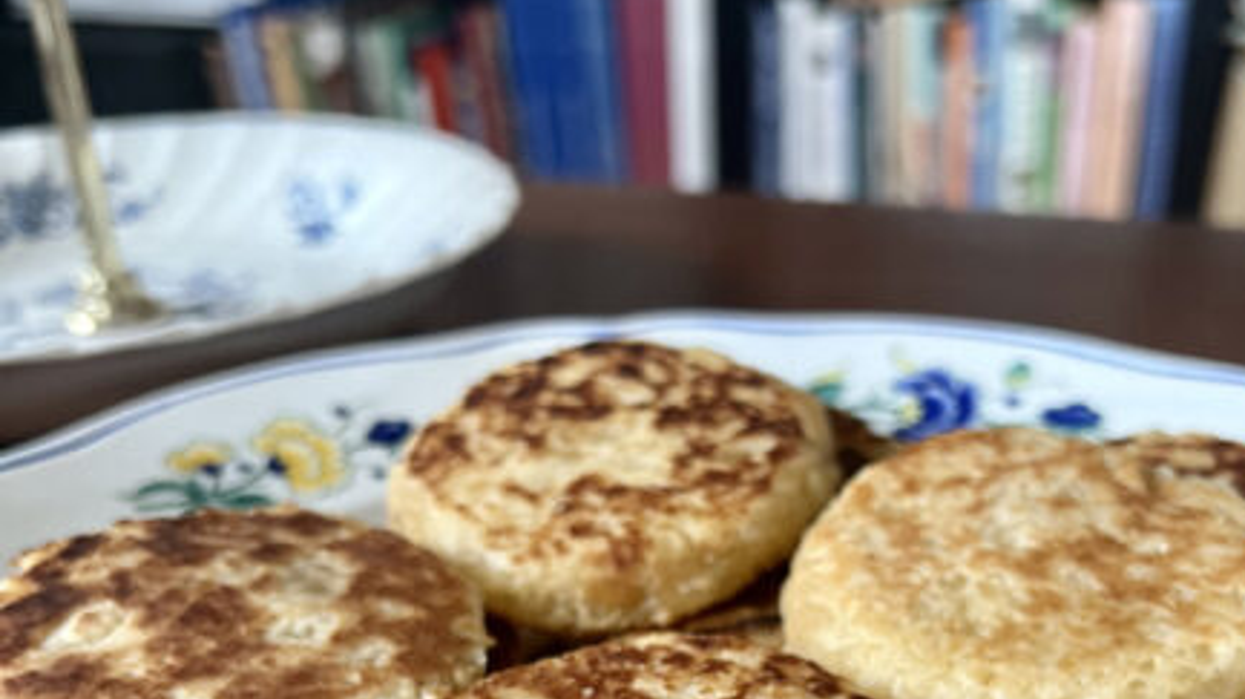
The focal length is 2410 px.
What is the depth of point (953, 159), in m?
2.115
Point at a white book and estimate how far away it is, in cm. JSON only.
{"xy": [691, 67], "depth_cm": 212.4}
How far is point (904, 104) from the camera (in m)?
2.097
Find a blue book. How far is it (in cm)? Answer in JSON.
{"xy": [1163, 102], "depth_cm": 202.4}
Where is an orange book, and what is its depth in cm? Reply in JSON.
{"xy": [958, 110], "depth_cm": 209.0}
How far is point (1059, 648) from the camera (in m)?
1.158
